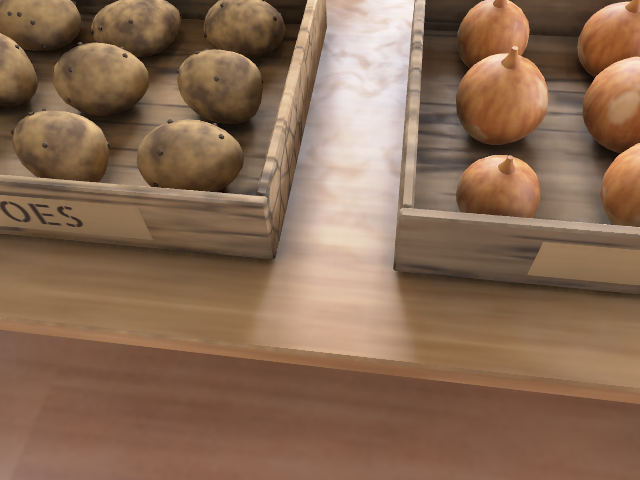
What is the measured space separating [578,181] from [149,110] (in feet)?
1.12

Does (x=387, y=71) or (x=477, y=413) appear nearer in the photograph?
(x=387, y=71)

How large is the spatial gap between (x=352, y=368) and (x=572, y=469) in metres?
0.29

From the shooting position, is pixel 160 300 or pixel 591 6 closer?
pixel 160 300

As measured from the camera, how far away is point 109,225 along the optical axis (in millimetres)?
378

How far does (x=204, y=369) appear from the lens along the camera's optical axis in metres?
0.58

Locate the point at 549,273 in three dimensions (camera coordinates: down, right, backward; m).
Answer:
(0.021, 0.144, -0.352)

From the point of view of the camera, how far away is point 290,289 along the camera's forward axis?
1.219 feet

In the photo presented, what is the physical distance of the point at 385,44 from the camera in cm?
52.1

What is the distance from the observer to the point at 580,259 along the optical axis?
0.34 m

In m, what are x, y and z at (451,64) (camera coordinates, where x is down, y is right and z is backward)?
(-0.152, 0.114, -0.488)

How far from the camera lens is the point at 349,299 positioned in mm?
365

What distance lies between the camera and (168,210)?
1.164 ft

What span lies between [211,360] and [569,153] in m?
0.39

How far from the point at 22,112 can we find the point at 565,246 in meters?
0.43

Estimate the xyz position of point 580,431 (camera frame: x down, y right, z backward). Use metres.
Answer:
(0.178, 0.243, -0.525)

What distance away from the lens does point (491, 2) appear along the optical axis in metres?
0.44

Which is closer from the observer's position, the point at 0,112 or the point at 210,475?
the point at 0,112

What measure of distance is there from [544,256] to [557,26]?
266 millimetres

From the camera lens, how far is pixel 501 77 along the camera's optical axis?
1.262 feet

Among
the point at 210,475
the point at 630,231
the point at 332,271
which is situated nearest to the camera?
the point at 630,231

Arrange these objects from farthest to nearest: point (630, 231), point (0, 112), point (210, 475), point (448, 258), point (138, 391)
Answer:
point (138, 391), point (210, 475), point (0, 112), point (448, 258), point (630, 231)

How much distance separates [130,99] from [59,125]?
8.0cm
